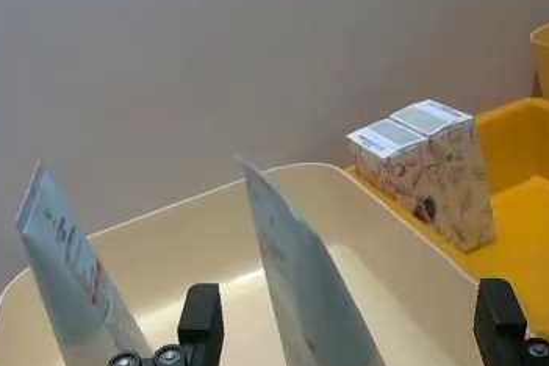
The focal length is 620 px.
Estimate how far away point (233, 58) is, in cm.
45.0
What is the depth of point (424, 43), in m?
0.495
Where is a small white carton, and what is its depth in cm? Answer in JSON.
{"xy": [446, 127], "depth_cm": 40.6}
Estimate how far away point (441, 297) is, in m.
0.332
